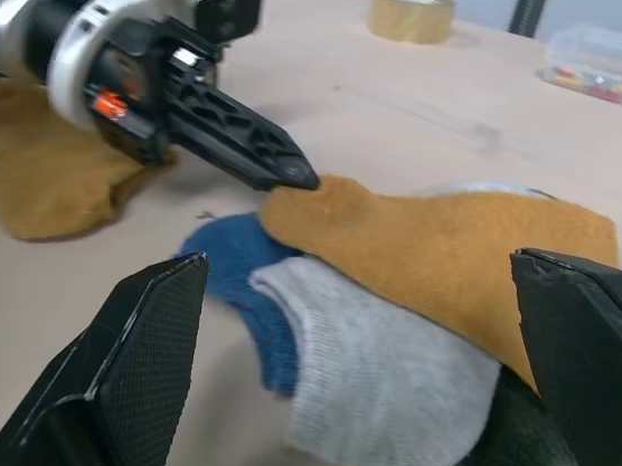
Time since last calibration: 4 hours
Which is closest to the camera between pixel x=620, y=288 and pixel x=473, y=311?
Pixel x=620, y=288
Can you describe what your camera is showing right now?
A black robotic gripper is at the end of a tan piece of cloth on a pale table, with blue, grey and dark fabric items beneath it and more tan cloth off to the left.
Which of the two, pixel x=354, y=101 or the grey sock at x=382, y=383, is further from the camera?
Pixel x=354, y=101
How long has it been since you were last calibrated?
4 hours.
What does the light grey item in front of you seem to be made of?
It seems to be made of a soft, fuzzy fabric.
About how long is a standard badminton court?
A standard badminton court is about 13.4 metres long.
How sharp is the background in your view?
Soft and somewhat blurry.
